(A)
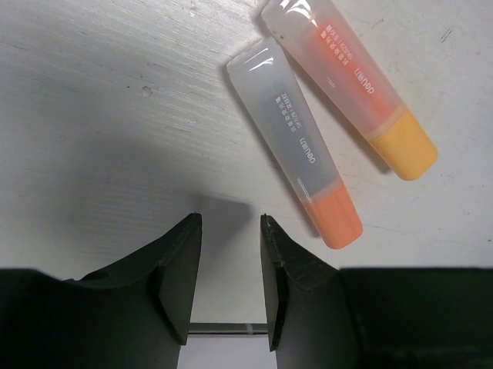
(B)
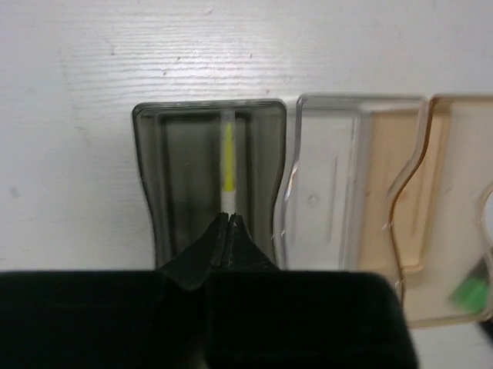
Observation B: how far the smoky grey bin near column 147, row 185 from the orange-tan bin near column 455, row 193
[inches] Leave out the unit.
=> 10.5
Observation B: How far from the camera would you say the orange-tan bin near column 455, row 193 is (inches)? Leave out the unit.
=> 10.6
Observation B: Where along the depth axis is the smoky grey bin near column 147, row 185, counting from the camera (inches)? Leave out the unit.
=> 8.8
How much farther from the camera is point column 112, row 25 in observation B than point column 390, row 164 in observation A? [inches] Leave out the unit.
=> 1.5
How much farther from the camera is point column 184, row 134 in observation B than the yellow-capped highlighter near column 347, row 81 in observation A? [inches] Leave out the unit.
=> 3.7
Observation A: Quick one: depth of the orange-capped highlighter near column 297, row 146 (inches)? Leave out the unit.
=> 5.3
